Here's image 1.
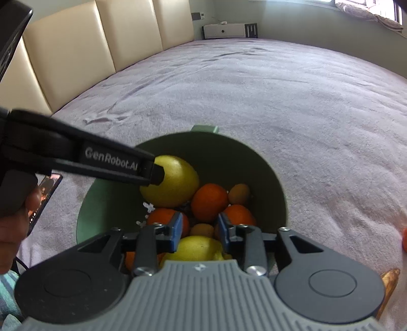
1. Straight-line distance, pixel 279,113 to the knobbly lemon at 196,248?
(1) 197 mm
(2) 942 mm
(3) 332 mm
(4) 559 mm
(3) 332 mm
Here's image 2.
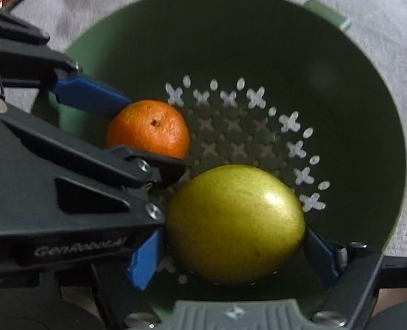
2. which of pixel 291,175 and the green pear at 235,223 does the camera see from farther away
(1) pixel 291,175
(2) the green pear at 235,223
(1) pixel 291,175
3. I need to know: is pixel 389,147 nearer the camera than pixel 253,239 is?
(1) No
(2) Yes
(1) No
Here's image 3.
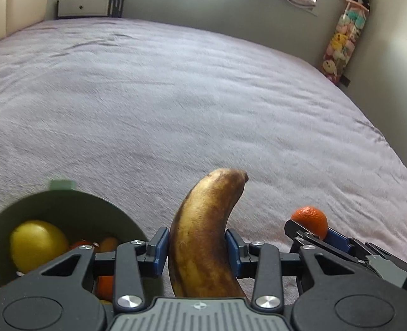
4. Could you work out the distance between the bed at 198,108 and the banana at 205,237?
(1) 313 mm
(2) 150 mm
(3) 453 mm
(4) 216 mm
(3) 453 mm
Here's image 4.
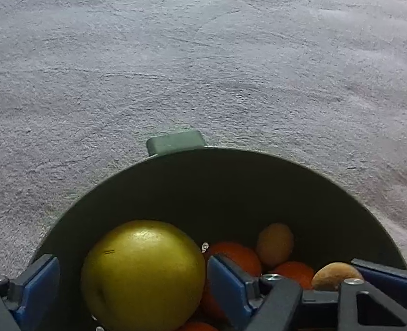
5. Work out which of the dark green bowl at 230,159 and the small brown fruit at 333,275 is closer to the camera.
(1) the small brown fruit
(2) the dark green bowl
(1) the small brown fruit
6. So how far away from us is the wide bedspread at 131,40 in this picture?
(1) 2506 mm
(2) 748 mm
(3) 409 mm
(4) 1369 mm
(3) 409 mm
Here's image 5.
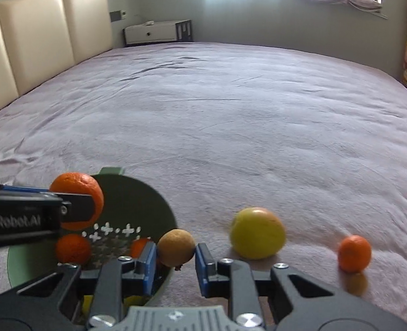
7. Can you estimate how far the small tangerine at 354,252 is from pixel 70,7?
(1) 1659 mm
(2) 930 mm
(1) 1659 mm
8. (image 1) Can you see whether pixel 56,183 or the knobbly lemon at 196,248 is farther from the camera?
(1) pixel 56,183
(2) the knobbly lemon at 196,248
(1) pixel 56,183
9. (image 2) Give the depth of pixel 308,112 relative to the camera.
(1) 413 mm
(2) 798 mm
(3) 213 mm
(3) 213 mm
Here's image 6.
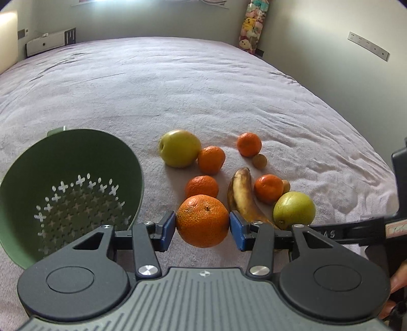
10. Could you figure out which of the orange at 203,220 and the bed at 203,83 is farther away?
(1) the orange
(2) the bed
(2) the bed
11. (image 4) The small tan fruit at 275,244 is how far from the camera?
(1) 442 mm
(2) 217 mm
(2) 217 mm
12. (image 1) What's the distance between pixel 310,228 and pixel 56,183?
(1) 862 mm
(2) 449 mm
(2) 449 mm
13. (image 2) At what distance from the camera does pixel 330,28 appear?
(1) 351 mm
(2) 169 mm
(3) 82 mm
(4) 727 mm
(2) 169 mm
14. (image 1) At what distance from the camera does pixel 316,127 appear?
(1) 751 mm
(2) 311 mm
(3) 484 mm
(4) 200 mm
(2) 311 mm
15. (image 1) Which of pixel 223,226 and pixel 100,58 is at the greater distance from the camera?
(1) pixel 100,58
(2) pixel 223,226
(1) pixel 100,58
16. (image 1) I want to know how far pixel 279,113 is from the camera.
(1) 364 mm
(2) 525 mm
(1) 364 mm
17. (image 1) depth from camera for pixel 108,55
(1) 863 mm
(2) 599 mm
(1) 863 mm
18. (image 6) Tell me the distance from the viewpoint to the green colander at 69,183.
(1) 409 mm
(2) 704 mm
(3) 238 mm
(3) 238 mm
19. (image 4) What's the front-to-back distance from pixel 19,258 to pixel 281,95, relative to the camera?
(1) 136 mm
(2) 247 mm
(1) 136 mm
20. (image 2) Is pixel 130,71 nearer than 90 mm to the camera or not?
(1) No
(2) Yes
(1) No
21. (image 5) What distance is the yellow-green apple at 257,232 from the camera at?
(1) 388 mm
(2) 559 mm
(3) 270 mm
(3) 270 mm
